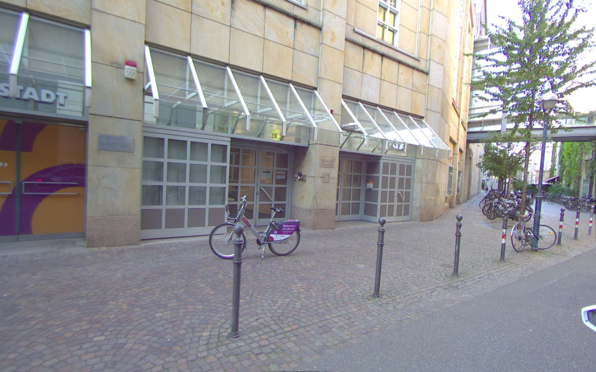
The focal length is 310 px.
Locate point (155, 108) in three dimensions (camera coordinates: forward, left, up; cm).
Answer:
(607, 287, 153)

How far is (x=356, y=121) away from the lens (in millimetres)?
9296

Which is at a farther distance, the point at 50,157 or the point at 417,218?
the point at 417,218

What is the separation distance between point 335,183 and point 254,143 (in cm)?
347

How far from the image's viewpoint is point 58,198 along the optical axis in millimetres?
6173

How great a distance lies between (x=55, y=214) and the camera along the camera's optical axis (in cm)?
614

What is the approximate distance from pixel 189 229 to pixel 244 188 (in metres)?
5.62

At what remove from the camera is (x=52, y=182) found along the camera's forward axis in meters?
6.08

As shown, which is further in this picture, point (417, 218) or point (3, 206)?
point (417, 218)

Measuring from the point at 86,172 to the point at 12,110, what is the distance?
147 cm

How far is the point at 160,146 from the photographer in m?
6.63

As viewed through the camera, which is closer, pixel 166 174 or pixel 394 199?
pixel 166 174

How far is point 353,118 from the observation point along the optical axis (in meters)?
8.62

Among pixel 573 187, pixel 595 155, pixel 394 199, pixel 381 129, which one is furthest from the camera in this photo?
pixel 573 187

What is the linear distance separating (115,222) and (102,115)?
1.92 meters

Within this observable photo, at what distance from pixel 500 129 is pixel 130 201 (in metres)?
24.2

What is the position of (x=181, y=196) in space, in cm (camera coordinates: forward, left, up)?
(705, 275, -19)

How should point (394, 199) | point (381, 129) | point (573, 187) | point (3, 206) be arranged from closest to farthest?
point (3, 206) < point (381, 129) < point (394, 199) < point (573, 187)

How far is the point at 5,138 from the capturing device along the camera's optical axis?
222 inches

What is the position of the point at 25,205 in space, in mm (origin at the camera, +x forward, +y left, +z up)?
(5857, 5266, -311)

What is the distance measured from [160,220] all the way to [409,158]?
29.9 ft

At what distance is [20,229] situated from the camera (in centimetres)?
584

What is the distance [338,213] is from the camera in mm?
10775
